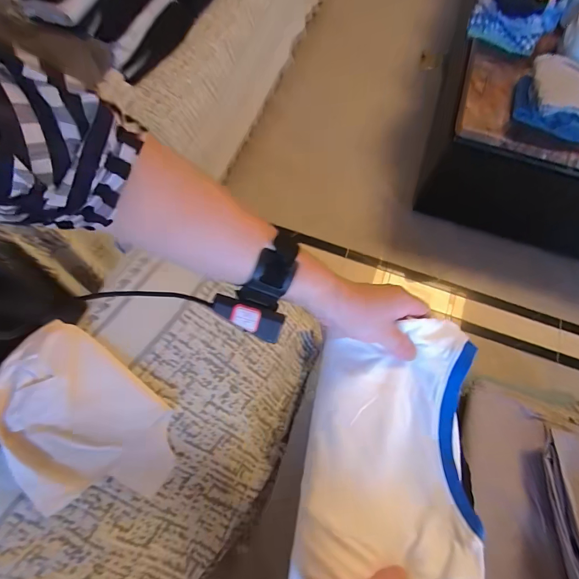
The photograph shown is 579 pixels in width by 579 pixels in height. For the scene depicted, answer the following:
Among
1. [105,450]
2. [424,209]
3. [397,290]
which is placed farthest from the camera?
[424,209]

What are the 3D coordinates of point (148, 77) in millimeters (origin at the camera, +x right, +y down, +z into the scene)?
(-363, -544, 938)

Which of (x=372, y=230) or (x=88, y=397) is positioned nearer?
(x=88, y=397)

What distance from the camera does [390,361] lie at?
0.35 m

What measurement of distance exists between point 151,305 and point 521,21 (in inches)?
49.05

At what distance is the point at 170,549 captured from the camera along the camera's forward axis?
475 millimetres

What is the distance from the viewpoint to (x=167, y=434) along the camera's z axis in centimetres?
50.5

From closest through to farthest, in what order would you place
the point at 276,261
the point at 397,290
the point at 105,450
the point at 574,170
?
the point at 276,261 → the point at 397,290 → the point at 105,450 → the point at 574,170

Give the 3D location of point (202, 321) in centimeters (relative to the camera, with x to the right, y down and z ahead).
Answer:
(-14.1, 5.5, 56.4)

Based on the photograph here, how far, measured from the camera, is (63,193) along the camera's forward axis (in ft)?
0.75

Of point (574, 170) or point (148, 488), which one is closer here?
point (148, 488)

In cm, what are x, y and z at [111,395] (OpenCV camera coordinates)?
(-26.0, 15.8, 49.8)

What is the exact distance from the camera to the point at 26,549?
0.44 m

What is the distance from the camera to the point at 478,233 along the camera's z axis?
1326 millimetres

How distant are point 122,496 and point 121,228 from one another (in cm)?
40.7

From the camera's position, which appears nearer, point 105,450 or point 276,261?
point 276,261

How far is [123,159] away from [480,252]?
1.38m

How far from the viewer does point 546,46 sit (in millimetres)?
1014

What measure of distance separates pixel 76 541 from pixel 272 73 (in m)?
1.55

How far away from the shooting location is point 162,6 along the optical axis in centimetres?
100.3

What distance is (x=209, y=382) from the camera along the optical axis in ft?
1.76

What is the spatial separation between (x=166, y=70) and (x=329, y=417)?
100.2cm

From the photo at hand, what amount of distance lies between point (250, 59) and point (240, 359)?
3.815 feet
